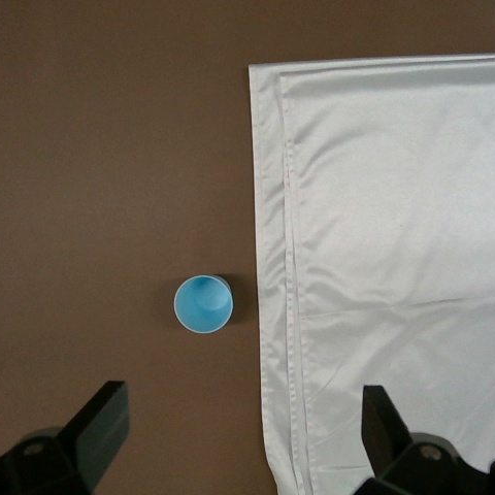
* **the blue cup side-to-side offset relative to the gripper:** 9 cm left
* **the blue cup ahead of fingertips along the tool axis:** 44 cm
